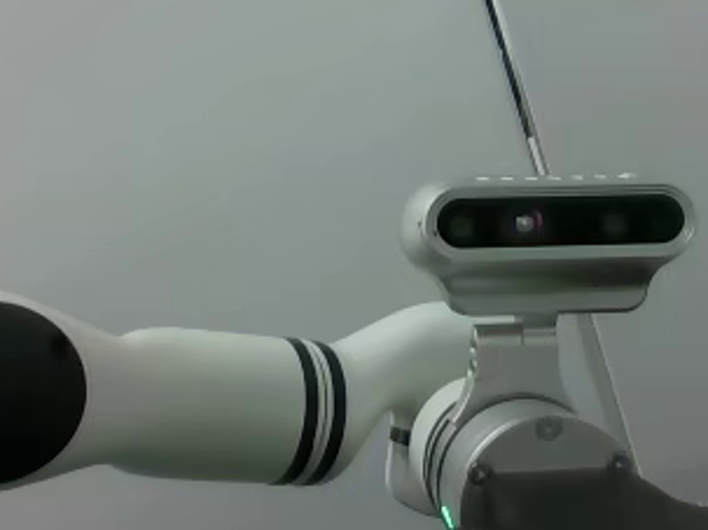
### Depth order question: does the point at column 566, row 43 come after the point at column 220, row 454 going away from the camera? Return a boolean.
True

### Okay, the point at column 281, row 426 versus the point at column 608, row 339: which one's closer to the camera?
The point at column 281, row 426 is closer.

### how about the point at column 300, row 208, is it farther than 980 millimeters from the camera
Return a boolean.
False

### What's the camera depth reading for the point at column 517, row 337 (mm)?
Approximately 454 millimeters.

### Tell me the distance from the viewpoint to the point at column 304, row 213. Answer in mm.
About 692 millimeters from the camera.

